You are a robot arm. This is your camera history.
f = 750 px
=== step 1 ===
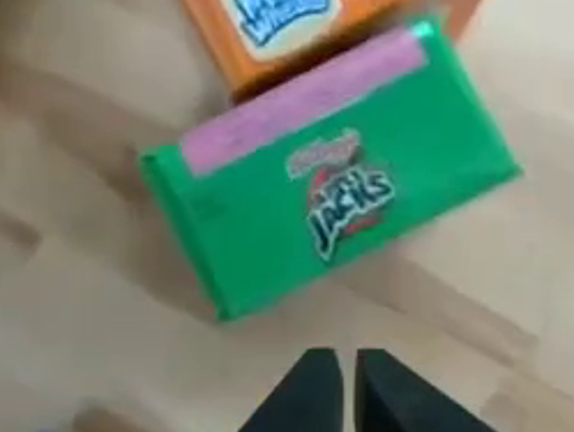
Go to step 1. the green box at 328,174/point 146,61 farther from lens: point 146,61
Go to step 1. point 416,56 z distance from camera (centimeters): 16
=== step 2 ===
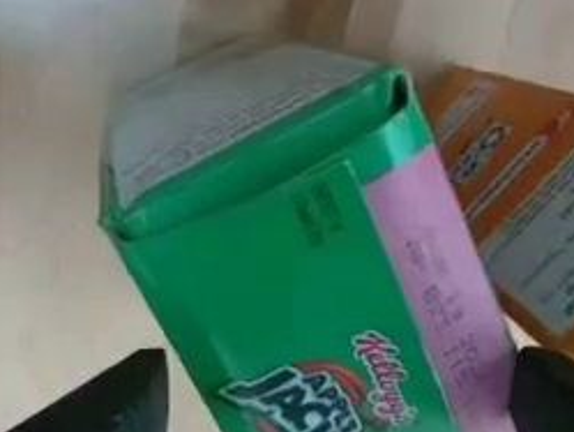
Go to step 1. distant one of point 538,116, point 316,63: point 538,116
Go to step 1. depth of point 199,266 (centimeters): 16
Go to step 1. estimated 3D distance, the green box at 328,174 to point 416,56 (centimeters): 3
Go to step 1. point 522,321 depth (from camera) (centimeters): 27
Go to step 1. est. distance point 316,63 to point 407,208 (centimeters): 4
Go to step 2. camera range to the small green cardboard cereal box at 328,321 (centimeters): 10
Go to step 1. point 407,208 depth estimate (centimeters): 16
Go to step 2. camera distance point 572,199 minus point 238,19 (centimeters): -7
